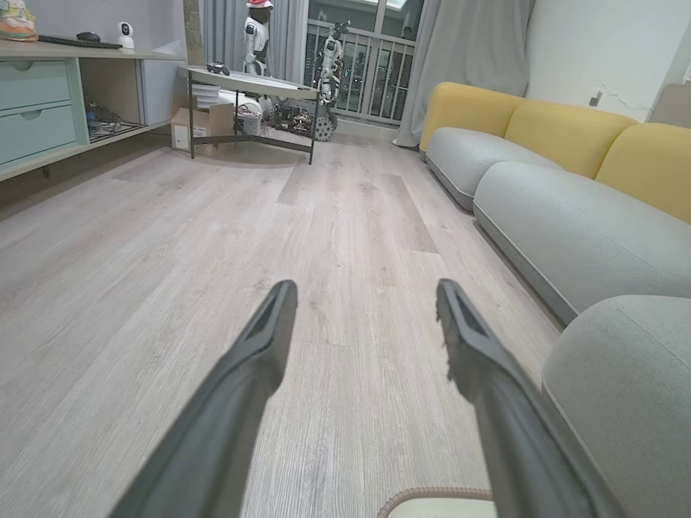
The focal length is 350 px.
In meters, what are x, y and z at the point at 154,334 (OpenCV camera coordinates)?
(-0.432, 0.170, 0.836)

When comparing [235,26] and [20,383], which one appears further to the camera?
[235,26]

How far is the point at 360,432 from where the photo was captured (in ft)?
2.233

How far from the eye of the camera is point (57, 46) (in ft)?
4.314

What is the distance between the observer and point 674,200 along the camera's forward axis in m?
1.255

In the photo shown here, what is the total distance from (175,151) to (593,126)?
234.1 cm

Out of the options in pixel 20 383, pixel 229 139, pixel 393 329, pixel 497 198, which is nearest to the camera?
pixel 20 383

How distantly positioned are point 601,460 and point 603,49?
2.688 meters

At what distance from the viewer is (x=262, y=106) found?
10.226ft

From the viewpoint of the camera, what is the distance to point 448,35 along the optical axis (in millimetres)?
3066

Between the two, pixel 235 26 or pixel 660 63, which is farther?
pixel 235 26

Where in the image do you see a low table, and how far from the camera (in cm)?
(248, 87), 185.2 cm

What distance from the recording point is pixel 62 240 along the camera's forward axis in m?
1.121

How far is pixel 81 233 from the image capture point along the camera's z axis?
3.848 ft

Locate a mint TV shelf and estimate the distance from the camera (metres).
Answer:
(3, 108), 1.057 metres

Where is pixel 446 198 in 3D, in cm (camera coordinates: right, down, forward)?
(62.4, -38.0, 213.8)

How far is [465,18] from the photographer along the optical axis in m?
3.009

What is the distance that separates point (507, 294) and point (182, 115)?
6.383 ft

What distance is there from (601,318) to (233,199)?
1.426 metres
